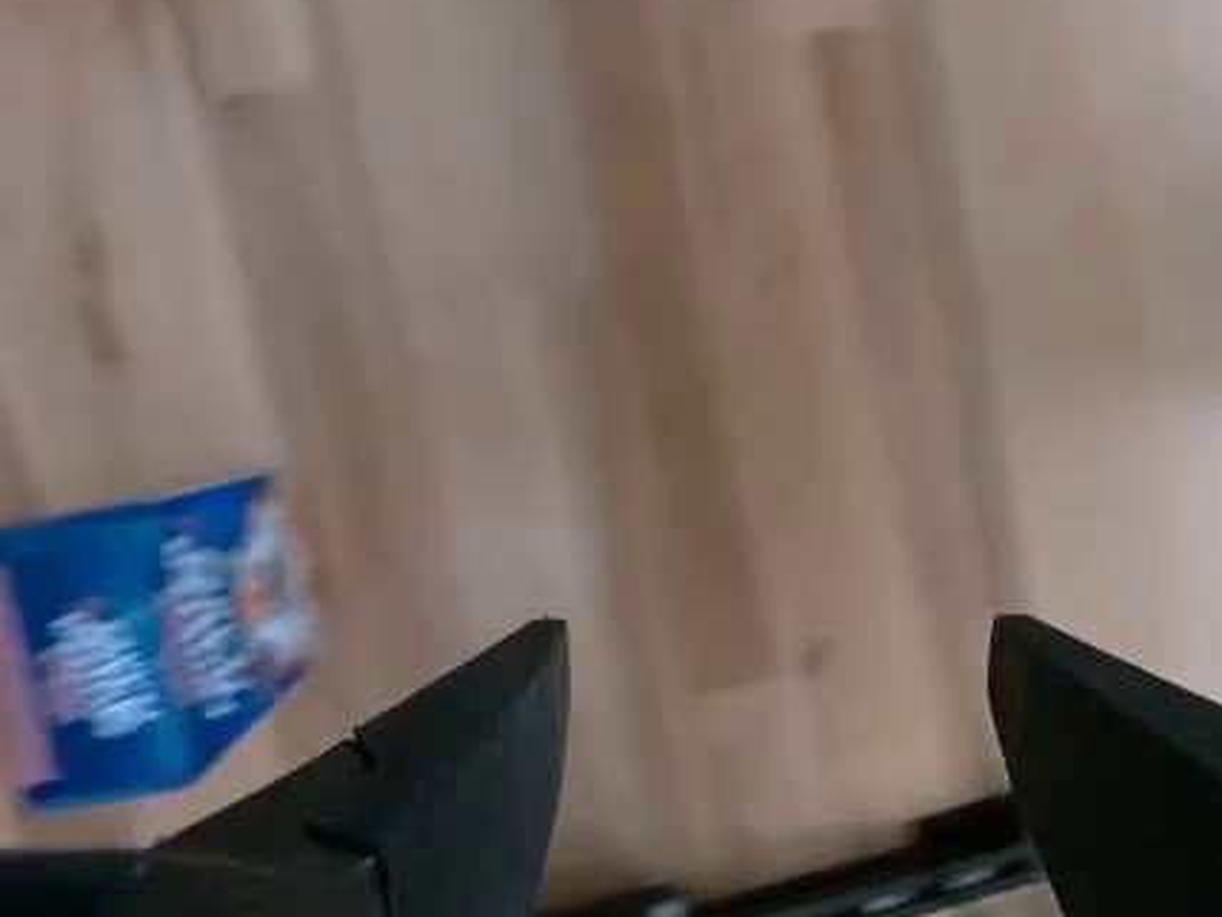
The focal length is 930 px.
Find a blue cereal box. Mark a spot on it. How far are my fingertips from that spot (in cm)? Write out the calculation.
Where the fingertips would meet: at (793, 653), depth ≈ 10.9 cm
Blue cereal box: at (144, 621), depth ≈ 22.9 cm
Ahead = object depth − fingertip depth = 22.9 − 10.9 = 12.0 cm
Right of the fingertips ≈ -15.0 cm
Down from the fingertips ≈ 1.3 cm
Distance = √(ahead² + right² + down²) = √(12.0² + (-15.0)² + 1.3²) = 19.3 cm
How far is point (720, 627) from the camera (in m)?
0.375
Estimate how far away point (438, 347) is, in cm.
34.7
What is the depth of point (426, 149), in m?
0.338
